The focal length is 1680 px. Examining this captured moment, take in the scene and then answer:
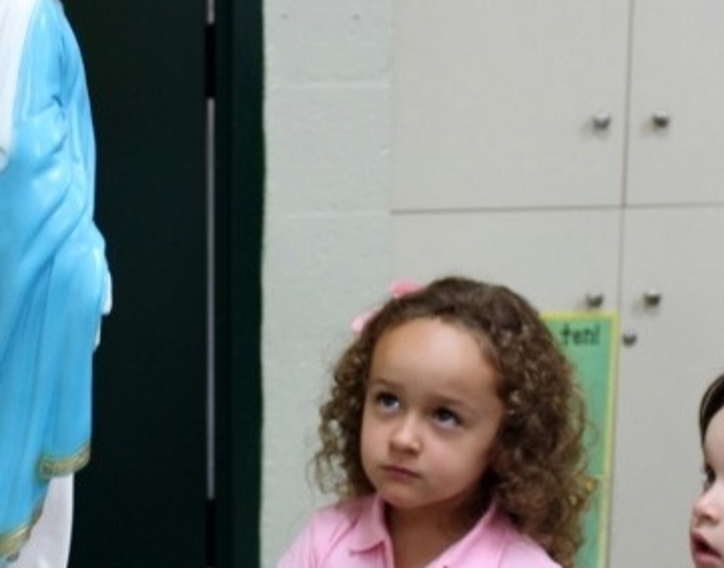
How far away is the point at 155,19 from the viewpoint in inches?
101

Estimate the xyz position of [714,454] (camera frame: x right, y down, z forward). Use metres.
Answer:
(0.29, 0.14, 1.40)

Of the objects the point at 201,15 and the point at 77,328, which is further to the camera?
the point at 201,15

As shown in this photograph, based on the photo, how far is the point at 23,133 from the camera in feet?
4.05

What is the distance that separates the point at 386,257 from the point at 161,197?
370mm

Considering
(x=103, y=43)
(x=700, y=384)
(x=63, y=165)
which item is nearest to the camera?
(x=63, y=165)

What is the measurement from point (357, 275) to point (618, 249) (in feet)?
1.84

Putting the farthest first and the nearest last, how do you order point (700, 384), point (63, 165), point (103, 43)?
point (700, 384) > point (103, 43) > point (63, 165)

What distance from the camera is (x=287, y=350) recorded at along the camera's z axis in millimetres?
2656

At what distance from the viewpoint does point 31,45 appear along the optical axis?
4.08 ft

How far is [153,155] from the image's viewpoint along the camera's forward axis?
2.60m

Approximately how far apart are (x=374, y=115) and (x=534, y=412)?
45.0 inches

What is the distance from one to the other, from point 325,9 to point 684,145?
0.76m

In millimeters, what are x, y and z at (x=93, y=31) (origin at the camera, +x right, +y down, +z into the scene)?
(-411, -387, 2569)

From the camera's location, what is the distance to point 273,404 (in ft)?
8.74

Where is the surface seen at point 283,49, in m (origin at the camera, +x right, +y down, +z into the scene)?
(-0.12, -0.36, 2.58)

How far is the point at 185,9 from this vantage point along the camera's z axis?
8.44 feet

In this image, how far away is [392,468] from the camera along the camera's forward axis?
1.52 m

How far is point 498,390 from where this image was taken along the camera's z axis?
5.11 ft

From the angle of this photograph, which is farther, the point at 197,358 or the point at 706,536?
the point at 197,358

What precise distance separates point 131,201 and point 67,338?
1367 millimetres

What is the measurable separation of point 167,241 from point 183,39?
0.31 m

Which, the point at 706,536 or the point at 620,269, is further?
the point at 620,269
